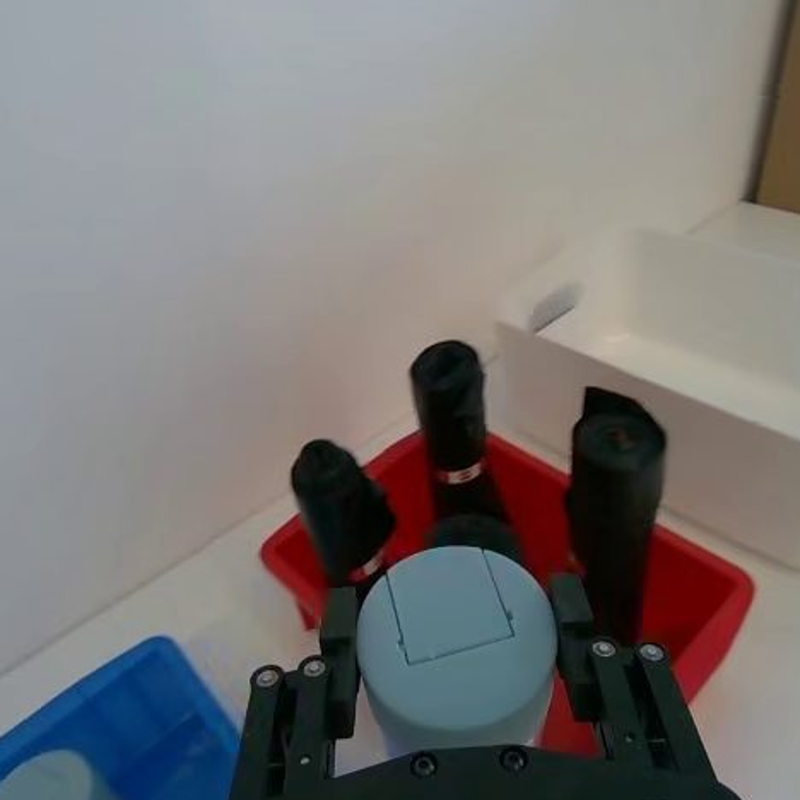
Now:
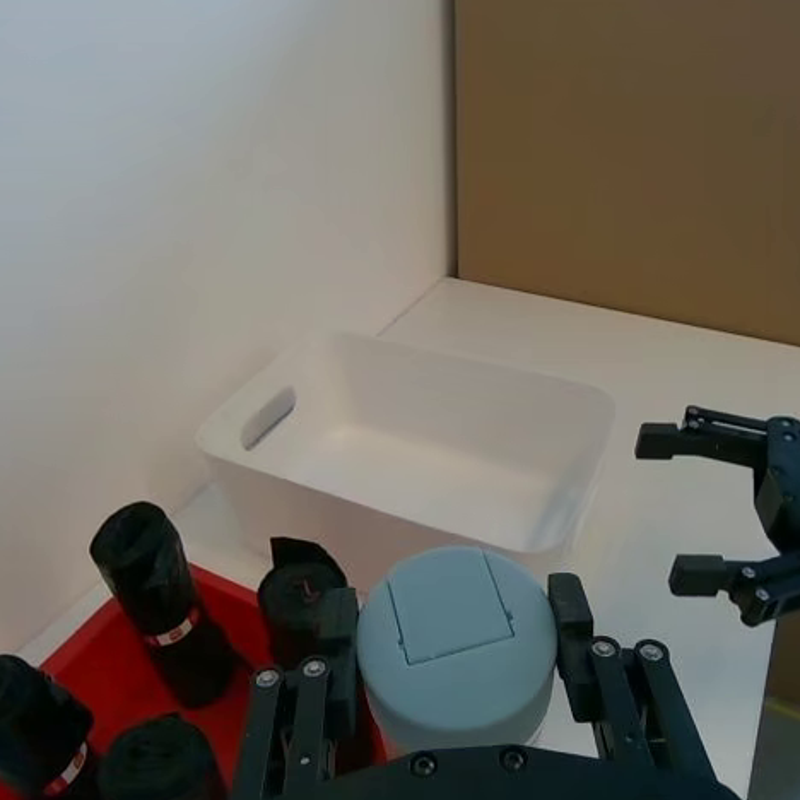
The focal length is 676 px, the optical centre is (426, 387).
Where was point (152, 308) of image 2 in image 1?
[464, 179]
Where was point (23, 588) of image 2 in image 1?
[321, 422]
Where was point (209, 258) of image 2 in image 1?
[520, 138]
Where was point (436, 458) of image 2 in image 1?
[722, 377]
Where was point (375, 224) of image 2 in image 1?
[680, 129]
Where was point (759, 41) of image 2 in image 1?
out of view
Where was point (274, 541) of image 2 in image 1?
[589, 390]
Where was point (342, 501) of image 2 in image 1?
[640, 382]
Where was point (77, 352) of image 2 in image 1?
[396, 210]
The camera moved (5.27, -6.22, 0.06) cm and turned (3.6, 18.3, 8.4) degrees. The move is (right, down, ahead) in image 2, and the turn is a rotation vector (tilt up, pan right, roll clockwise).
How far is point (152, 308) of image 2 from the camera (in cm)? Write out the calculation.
Match in image 1: (464, 179)
Lens distortion: small
Without the rotation = (464, 179) rotated by (-3.6, -18.3, -8.4) degrees = (217, 230)
Disparity in y = 230 - 308 = -78 px
Pixels from centre = 230 - 387 = -157 px
Depth = (focal length * move down - pixels from centre * move ahead) / disparity = (676 * (-6.22) - (-157) * 0.06) / (-78) = (-4204.72 - (-9.42)) / (-78) = -4195.3 / (-78) = 53.8 cm
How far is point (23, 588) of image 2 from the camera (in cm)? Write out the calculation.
Match in image 1: (321, 422)
Lens distortion: small
Without the rotation = (321, 422) rotated by (-3.6, -18.3, -8.4) degrees = (90, 505)
Disparity in y = 505 - 588 = -83 px
Pixels from centre = 505 - 387 = 118 px
Depth = (focal length * move down - pixels from centre * move ahead) / disparity = (676 * (-6.22) - 118 * 0.06) / (-83) = (-4204.72 - 7.08) / (-83) = -4211.8 / (-83) = 50.7 cm
